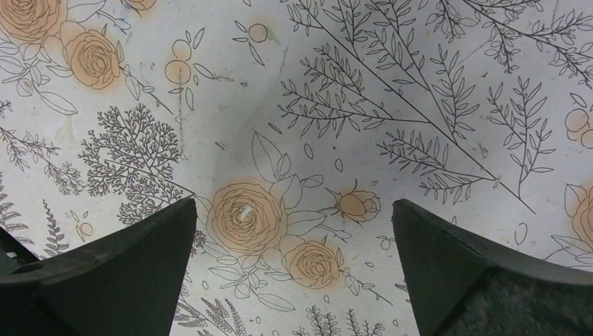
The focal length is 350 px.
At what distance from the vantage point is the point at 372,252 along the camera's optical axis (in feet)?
0.56

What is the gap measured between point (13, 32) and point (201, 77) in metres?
0.10

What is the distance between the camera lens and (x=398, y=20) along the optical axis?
144 millimetres

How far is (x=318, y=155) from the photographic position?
0.16m

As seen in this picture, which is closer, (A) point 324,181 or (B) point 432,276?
(B) point 432,276

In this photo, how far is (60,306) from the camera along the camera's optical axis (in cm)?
6.5

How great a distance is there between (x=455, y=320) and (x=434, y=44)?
108mm

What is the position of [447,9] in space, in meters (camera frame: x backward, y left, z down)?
(-0.140, -0.062, -0.065)

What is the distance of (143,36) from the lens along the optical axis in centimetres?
15.8

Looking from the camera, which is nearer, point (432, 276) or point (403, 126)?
point (432, 276)

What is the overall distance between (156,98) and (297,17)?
7.6 centimetres

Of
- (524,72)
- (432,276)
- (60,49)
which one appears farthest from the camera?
(60,49)

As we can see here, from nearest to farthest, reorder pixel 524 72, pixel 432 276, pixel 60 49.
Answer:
pixel 432 276
pixel 524 72
pixel 60 49

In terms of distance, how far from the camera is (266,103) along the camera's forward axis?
0.16 m

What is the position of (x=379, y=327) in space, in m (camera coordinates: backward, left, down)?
(-0.181, -0.043, 0.084)

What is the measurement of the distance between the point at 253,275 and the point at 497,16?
163mm

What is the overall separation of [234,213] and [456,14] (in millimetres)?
134

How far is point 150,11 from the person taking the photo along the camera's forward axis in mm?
155

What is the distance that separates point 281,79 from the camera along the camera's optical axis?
0.15 metres

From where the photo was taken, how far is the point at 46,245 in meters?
0.19

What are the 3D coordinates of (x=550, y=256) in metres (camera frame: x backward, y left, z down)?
(-0.161, -0.119, 0.042)

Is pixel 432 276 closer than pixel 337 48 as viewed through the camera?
Yes

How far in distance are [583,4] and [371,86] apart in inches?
3.42
